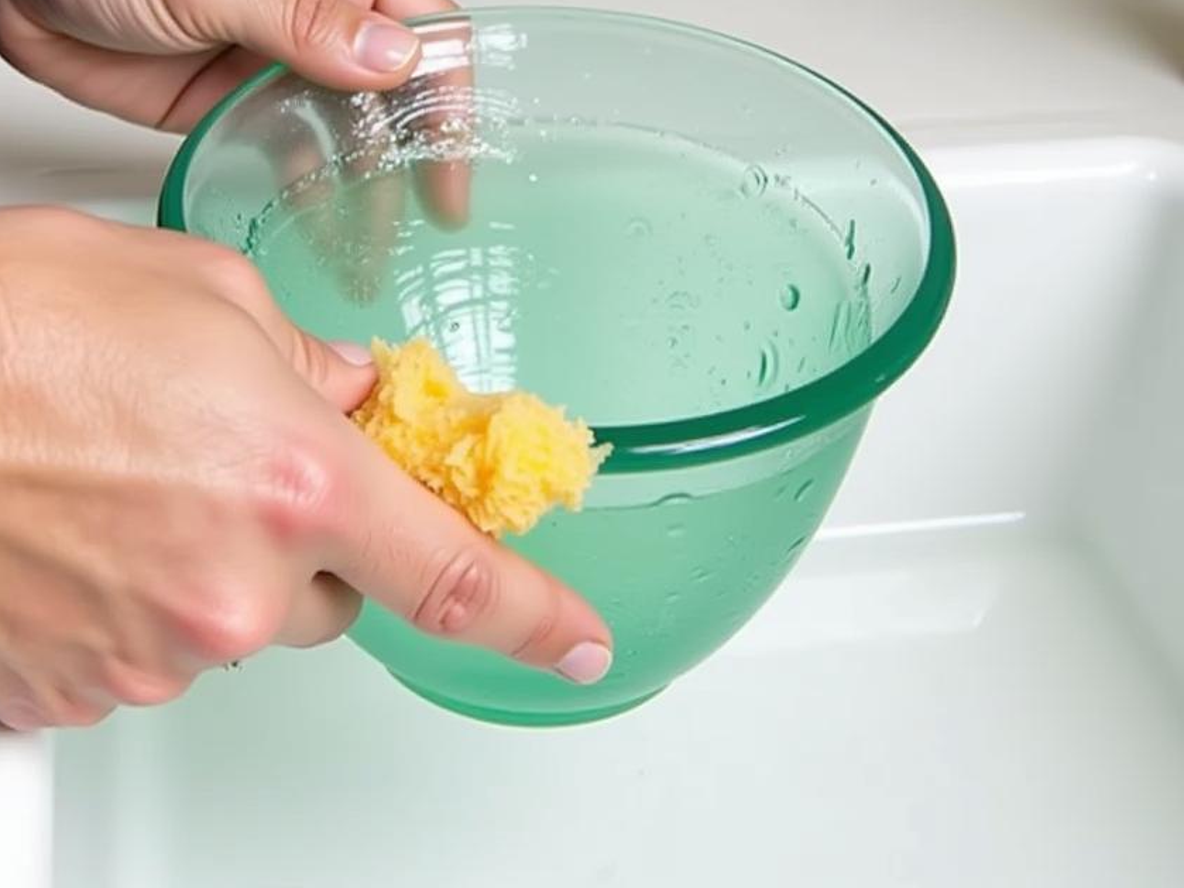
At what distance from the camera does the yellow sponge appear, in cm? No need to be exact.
The yellow sponge sits about 76 centimeters away.
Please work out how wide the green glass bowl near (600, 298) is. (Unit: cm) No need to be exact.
Roughly 22 centimeters.
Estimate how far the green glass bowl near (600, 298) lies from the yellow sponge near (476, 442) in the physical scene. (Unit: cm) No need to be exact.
They're about 21 centimeters apart.
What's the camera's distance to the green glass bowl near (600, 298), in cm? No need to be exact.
Somewhere near 97 centimeters.
